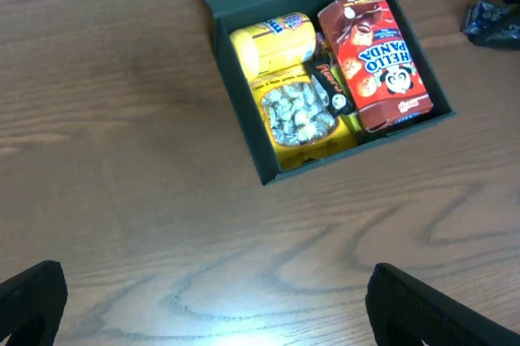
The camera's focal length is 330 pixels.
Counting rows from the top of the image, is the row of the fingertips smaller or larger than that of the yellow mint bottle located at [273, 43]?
larger
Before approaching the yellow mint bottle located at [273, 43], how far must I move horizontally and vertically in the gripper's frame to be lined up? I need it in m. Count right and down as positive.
0.065, -0.033
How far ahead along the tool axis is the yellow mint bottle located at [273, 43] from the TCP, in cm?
30.4
